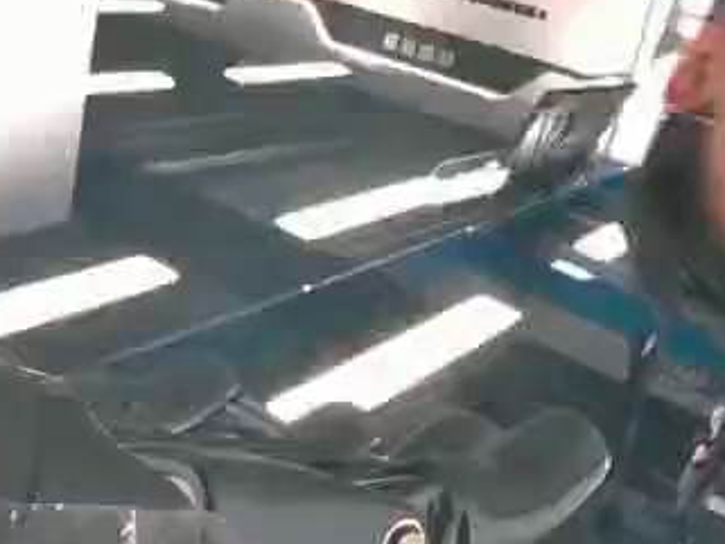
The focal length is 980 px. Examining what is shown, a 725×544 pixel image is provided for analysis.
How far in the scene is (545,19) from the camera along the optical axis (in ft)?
23.202

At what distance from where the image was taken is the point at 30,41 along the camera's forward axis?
3653 millimetres

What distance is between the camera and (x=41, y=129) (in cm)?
384.0

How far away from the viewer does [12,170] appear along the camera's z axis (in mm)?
3796

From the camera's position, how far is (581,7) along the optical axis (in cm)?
693.4
